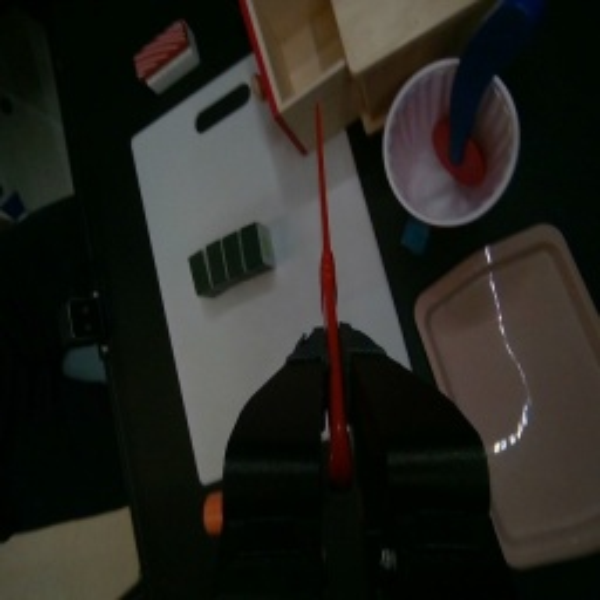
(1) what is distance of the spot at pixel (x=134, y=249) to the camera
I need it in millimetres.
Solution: 497
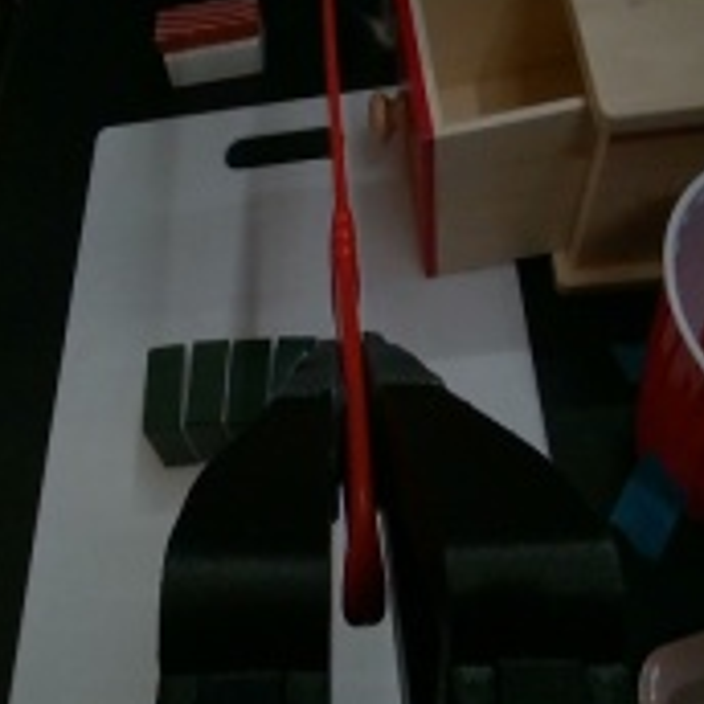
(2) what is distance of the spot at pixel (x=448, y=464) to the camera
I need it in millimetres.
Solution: 90
